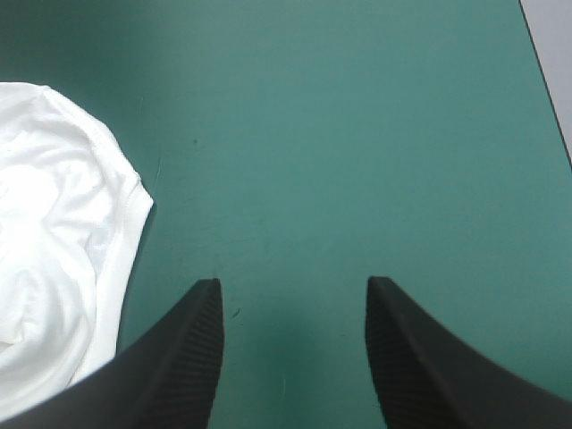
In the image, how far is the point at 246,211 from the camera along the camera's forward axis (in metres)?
0.387

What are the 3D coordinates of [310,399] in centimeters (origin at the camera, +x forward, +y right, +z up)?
(34.7, 2.0, -16.1)

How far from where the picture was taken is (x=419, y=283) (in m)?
0.373

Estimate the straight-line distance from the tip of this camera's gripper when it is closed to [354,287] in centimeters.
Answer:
26.0

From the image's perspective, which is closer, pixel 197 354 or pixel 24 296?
pixel 197 354

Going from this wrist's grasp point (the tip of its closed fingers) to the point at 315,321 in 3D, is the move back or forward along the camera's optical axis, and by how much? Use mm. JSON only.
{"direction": "forward", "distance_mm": 242}

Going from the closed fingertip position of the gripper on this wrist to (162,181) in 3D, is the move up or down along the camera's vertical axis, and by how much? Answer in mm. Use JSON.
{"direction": "up", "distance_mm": 43}

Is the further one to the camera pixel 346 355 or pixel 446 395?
pixel 346 355

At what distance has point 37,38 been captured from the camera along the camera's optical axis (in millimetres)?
429

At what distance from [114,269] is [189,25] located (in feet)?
0.797

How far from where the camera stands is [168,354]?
3.22 inches

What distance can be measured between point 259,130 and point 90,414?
35.7 cm

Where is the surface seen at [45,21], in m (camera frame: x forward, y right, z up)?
(0.434, -0.234, 0.168)

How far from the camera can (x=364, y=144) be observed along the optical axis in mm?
406

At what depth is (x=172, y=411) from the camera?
77mm

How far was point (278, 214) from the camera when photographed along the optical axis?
0.387m

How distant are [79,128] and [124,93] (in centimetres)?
5.3

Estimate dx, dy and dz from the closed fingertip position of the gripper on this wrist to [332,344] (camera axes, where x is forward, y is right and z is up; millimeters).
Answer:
(237, 37, -90)

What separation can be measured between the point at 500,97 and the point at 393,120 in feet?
0.348

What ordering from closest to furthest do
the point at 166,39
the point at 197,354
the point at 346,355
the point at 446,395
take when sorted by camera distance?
the point at 446,395 < the point at 197,354 < the point at 346,355 < the point at 166,39

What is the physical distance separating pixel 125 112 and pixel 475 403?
1.320 feet

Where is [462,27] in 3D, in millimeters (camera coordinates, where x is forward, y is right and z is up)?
(443, 176, 166)

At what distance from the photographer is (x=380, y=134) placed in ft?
1.343

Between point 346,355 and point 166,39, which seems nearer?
point 346,355

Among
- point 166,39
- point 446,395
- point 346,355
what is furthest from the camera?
point 166,39

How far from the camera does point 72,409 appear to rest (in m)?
0.064

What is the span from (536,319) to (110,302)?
0.350m
